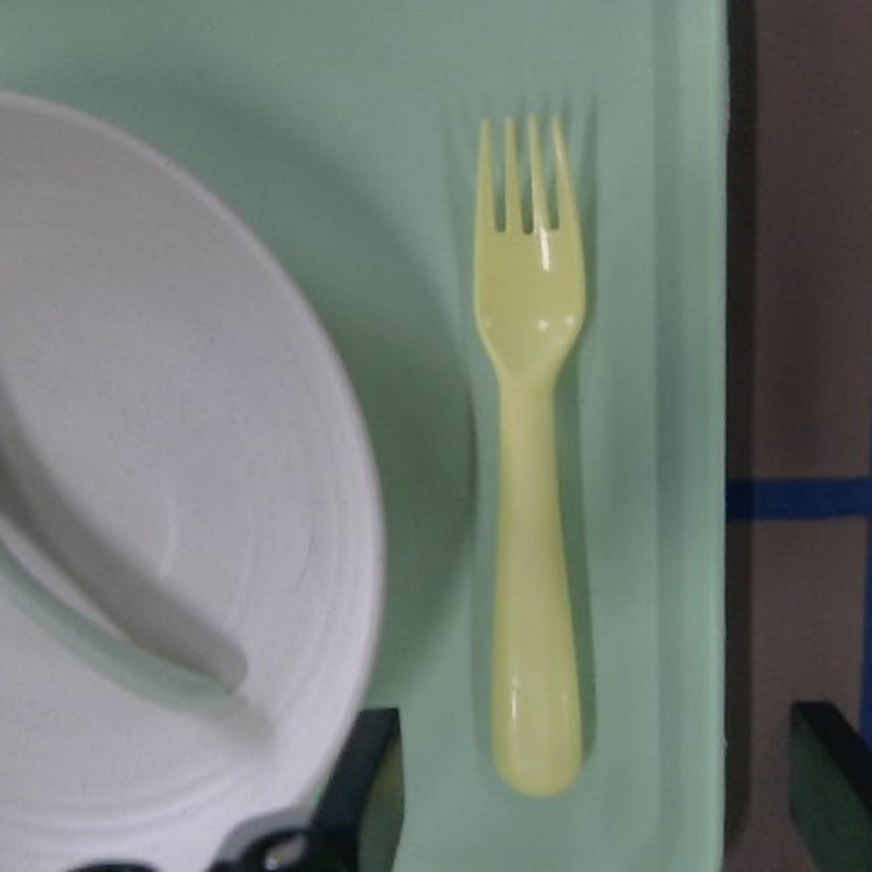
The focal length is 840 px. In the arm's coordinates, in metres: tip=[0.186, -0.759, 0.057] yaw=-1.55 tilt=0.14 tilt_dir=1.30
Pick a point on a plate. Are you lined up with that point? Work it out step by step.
Plate: at (153, 409)
Where the gripper would land: (606, 653)
Offset right in the image ~ -0.115 m
Offset up in the image ~ 0.064 m
Image right, in the arm's axes = (cos(yaw), sin(yaw)) = (cos(-1.55), sin(-1.55)) = (0.021, -1.000)
Image up, in the arm's axes = (-sin(yaw), cos(yaw)) = (1.000, 0.021)
Move = offset right * image right + offset up * image up = -0.115 * (0.021, -1.000) + 0.064 * (1.000, 0.021) = (0.062, 0.116) m
New position = tip + move = (0.186, -0.759) + (0.062, 0.116) = (0.248, -0.643) m
Distance to move = sqrt(0.062**2 + 0.116**2) = 0.132 m
Lined up (within 0.02 m)? 0.132 >= 0.02, so no
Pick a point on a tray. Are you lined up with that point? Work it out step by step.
Tray: at (327, 117)
Where the gripper would land: (606, 653)
Offset right in the image ~ -0.066 m
Offset up in the image ~ 0.134 m
Image right, in the arm's axes = (cos(yaw), sin(yaw)) = (cos(-1.55), sin(-1.55)) = (0.021, -1.000)
Image up, in the arm's axes = (-sin(yaw), cos(yaw)) = (1.000, 0.021)
Move = offset right * image right + offset up * image up = -0.066 * (0.021, -1.000) + 0.134 * (1.000, 0.021) = (0.133, 0.069) m
New position = tip + move = (0.186, -0.759) + (0.133, 0.069) = (0.319, -0.690) m
Distance to move = sqrt(0.133**2 + 0.069**2) = 0.150 m
Lined up (within 0.02 m)? 0.150 >= 0.02, so no
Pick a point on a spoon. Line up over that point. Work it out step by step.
Spoon: at (124, 662)
Where the gripper would land: (606, 653)
Offset right in the image ~ -0.127 m
Offset up in the image ~ -0.003 m
Image right, in the arm's axes = (cos(yaw), sin(yaw)) = (cos(-1.55), sin(-1.55)) = (0.021, -1.000)
Image up, in the arm's axes = (-sin(yaw), cos(yaw)) = (1.000, 0.021)
Move = offset right * image right + offset up * image up = -0.127 * (0.021, -1.000) + (-0.003) * (1.000, 0.021) = (-0.006, 0.127) m
New position = tip + move = (0.186, -0.759) + (-0.006, 0.127) = (0.180, -0.632) m
Distance to move = sqrt((-0.006)**2 + 0.127**2) = 0.127 m
Already lined up (within 0.02 m)? 0.127 >= 0.02, so no
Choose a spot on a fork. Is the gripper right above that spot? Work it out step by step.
Fork: at (529, 264)
Where the gripper would land: (606, 653)
Offset right in the image ~ -0.017 m
Offset up in the image ~ 0.097 m
Image right, in the arm's axes = (cos(yaw), sin(yaw)) = (cos(-1.55), sin(-1.55)) = (0.021, -1.000)
Image up, in the arm's axes = (-sin(yaw), cos(yaw)) = (1.000, 0.021)
Move = offset right * image right + offset up * image up = -0.017 * (0.021, -1.000) + 0.097 * (1.000, 0.021) = (0.097, 0.019) m
New position = tip + move = (0.186, -0.759) + (0.097, 0.019) = (0.283, -0.740) m
Distance to move = sqrt(0.097**2 + 0.019**2) = 0.099 m
Lined up (within 0.02 m)? 0.099 >= 0.02, so no
